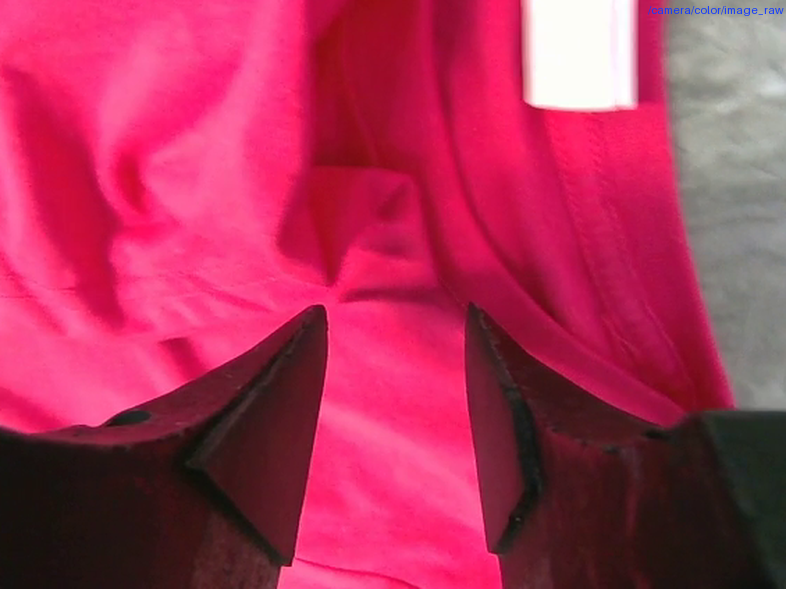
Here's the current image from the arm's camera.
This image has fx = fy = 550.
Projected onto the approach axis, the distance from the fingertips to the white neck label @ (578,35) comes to 2.1 cm.
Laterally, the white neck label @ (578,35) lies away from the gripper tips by 3.8 cm right.
